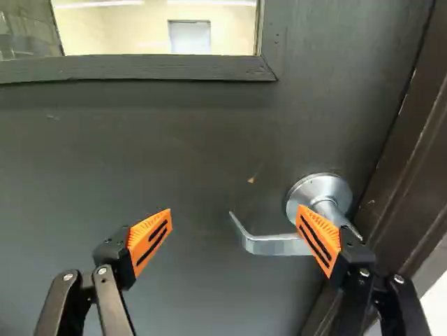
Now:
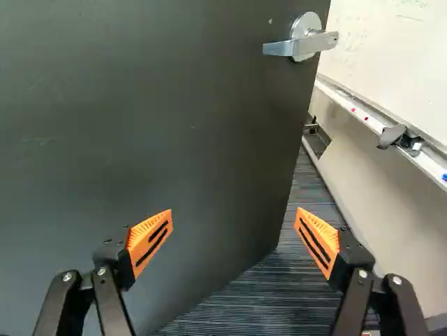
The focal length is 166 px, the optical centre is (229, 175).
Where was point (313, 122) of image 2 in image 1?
hidden
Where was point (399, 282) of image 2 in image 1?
on the gripper
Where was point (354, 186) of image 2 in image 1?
hidden
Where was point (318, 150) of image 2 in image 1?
hidden
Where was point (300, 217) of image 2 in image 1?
moved
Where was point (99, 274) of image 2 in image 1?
on the gripper
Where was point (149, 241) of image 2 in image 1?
on the gripper
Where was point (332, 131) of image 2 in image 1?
hidden
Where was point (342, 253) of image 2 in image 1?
on the gripper
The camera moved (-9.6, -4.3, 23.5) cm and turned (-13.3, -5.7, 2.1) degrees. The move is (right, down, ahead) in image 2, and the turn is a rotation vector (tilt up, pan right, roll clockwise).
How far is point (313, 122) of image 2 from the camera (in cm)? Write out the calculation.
Same point in image 1: hidden, so can't triangulate
Estimated depth: about 209.1 cm
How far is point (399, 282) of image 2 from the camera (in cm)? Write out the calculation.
Same point in image 1: it moves with the camera, so can't triangulate
Estimated depth: about 9.5 cm
